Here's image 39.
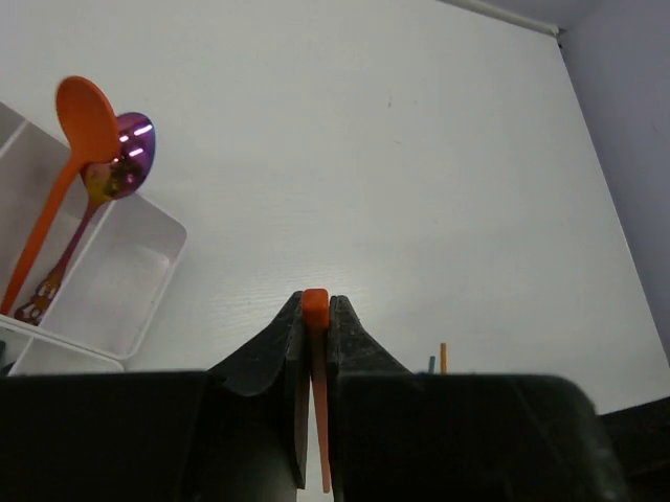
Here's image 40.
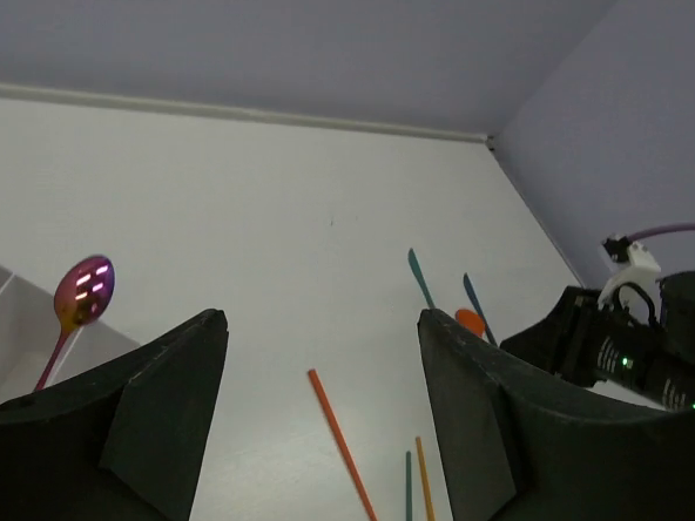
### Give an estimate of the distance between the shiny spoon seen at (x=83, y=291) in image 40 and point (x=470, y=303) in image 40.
49.2 cm

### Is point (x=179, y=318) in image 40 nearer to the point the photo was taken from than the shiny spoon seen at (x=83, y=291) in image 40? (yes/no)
no

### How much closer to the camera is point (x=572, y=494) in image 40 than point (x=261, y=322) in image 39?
29.6 cm

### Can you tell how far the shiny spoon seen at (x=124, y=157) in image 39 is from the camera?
22.4 cm

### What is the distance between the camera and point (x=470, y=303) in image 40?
65.0 cm

